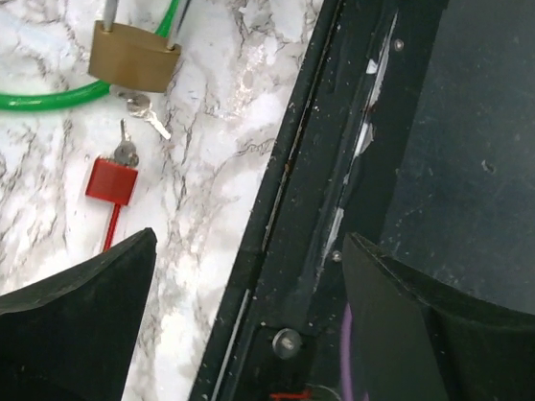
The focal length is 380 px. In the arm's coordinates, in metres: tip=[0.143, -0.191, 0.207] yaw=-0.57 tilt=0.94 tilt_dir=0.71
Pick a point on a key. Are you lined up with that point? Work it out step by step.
Key: at (125, 154)
Going straight down, the gripper lands at: (179, 219)
Error right in the picture ~ -0.046 m
Error up in the picture ~ 0.055 m
Picture right, in the arm's axes = (cos(yaw), sin(yaw)) = (cos(-0.57), sin(-0.57)) = (0.842, -0.540)
Picture up, in the arm's axes = (-sin(yaw), cos(yaw)) = (0.540, 0.842)
Move = error right * picture right + error up * picture up = -0.046 * (0.842, -0.540) + 0.055 * (0.540, 0.842) = (-0.009, 0.071) m
Target = tip + move = (0.143, -0.191) + (-0.009, 0.071) = (0.134, -0.120) m
Length of the move = sqrt((-0.009)**2 + 0.071**2) = 0.072 m
Lined up (within 0.02 m)? 0.072 >= 0.02, so no
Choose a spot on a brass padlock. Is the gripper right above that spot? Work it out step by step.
Brass padlock: at (133, 58)
Going straight down, the gripper lands at: (179, 219)
Error right in the picture ~ -0.040 m
Error up in the picture ~ 0.113 m
Picture right, in the arm's axes = (cos(yaw), sin(yaw)) = (cos(-0.57), sin(-0.57)) = (0.842, -0.540)
Picture up, in the arm's axes = (-sin(yaw), cos(yaw)) = (0.540, 0.842)
Move = error right * picture right + error up * picture up = -0.040 * (0.842, -0.540) + 0.113 * (0.540, 0.842) = (0.027, 0.117) m
Target = tip + move = (0.143, -0.191) + (0.027, 0.117) = (0.170, -0.074) m
Length of the move = sqrt(0.027**2 + 0.117**2) = 0.120 m
Lined up (within 0.02 m)? 0.120 >= 0.02, so no
